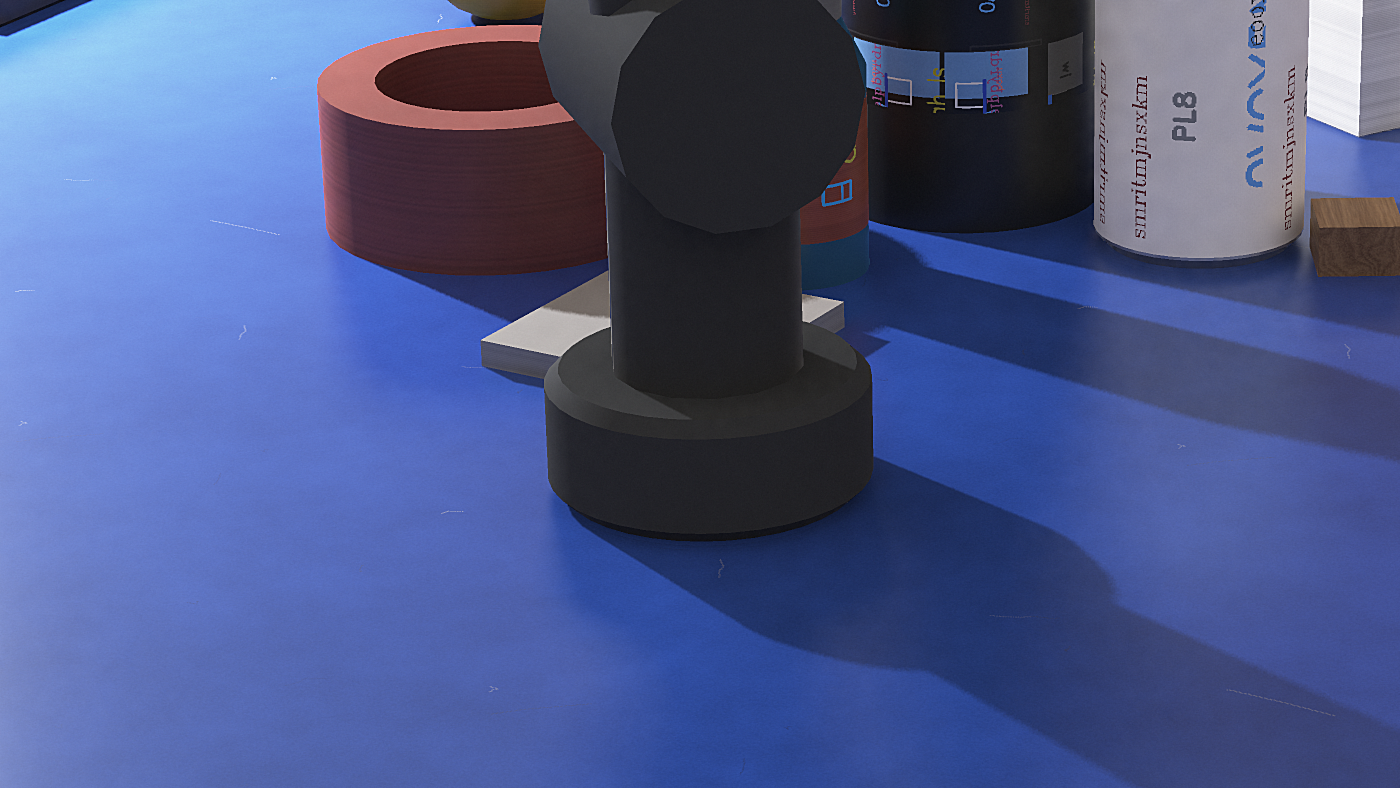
How much farther from the viewer is point (339, 98) than point (720, 179)? Answer: 0.25 m.
The block located at (1355, 236) closer than 2 m to the lens? Write 1 for yes and 0 for no. Answer: 1
Range to point (1238, 243)? Answer: 1.29 m.
What distance is point (943, 243) from the camera at? Answer: 1.32 m.
Check whether the distance from the camera to point (808, 238) exceeds 2 m. Write 1 for yes and 0 for no. Answer: 0
